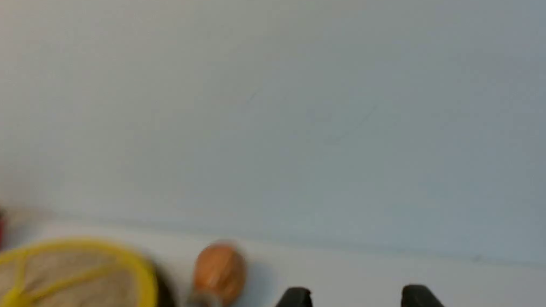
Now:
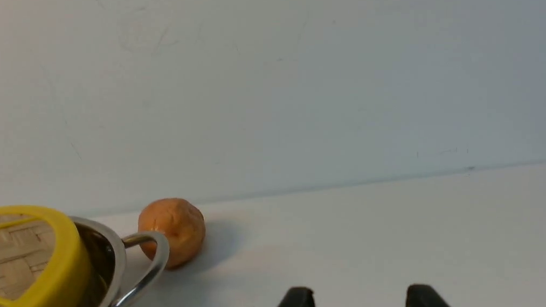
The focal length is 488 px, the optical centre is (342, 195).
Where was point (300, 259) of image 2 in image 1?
out of view
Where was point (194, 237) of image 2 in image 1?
[238, 289]
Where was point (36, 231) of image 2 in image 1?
[124, 282]
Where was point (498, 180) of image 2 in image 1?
[499, 278]
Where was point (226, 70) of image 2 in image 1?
[288, 147]
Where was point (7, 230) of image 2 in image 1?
[102, 278]
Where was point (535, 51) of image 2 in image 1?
out of view
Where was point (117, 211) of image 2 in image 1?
[173, 235]
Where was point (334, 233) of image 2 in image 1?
[352, 303]
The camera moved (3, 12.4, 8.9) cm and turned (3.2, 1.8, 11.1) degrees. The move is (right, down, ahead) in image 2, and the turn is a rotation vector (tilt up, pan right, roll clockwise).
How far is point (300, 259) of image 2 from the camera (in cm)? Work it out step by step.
Match in image 1: out of view, so can't triangulate
Depth ≈ 47.1 cm
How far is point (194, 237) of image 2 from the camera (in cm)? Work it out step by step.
Match in image 1: (238, 289)
Lens distortion: small
Without the rotation = (238, 289) rotated by (-3.2, -1.8, -11.1) degrees = (244, 338)
Disparity in y = 338 − 237 = 101 px
Pixels from centre = 338 − 195 = 143 px
Depth = (focal length × move down − pixels from centre × move ahead) / disparity = (488 × 12.4 − 143 × 8.9) / 101 = (6051.2 − 1272.7) / 101 = 4778.5 / 101 = 47.3 cm
